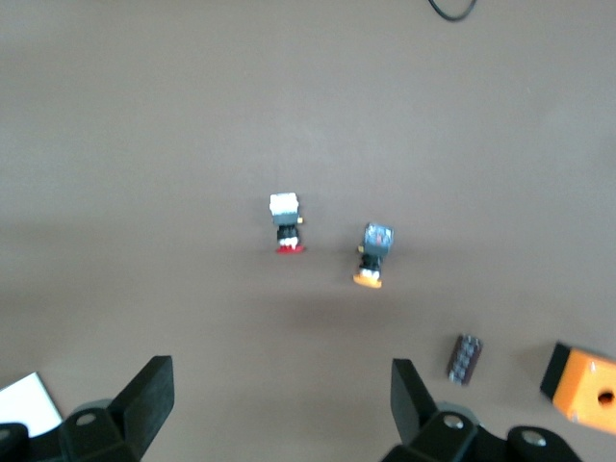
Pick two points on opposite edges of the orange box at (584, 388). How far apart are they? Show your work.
Real size ≈ 8.9 cm
Edge pixels: (573, 422), (596, 354)
Size in the image = √((596 - 573)² + (422 - 354)²) = 72 px
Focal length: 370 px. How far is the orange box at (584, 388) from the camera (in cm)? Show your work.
Distance = focal length · real size / size in the image = 370 · 8.9 / 72 = 45.7 cm
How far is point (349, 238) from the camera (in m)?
0.512
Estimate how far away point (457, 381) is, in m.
0.500
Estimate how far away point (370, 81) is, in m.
0.487
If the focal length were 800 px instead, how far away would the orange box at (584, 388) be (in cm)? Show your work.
Distance = focal length · real size / size in the image = 800 · 8.9 / 72 = 98.9 cm
